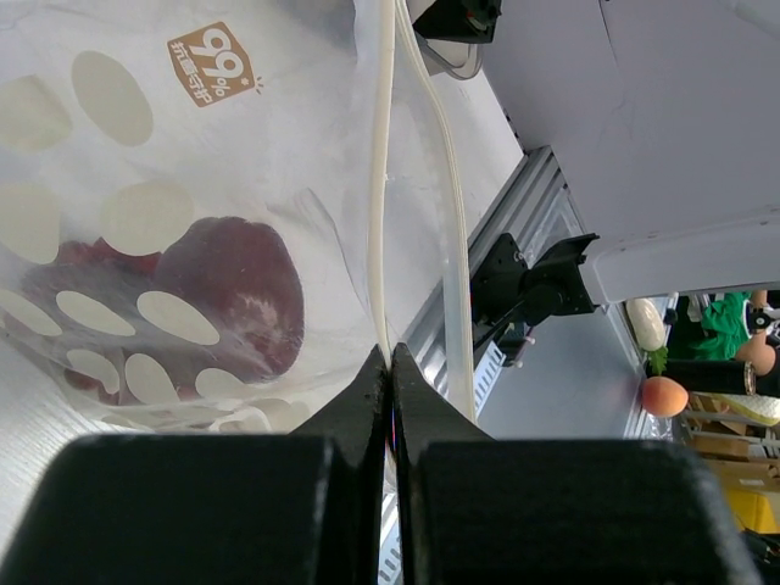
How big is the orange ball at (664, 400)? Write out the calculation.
Real size ≈ 7.7 cm
Opposite edges: (664, 377), (664, 417)
Size in pixels = 417 - 377 = 40 px
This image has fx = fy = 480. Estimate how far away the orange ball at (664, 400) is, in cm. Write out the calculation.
Depth = focal length · real size / size in pixels = 480 · 7.7 / 40 = 92.4 cm
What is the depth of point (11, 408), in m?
0.272
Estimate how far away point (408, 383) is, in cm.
10.9
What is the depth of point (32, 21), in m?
0.287
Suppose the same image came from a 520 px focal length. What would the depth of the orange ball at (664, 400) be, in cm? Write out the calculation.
Depth = focal length · real size / size in pixels = 520 · 7.7 / 40 = 100.1 cm
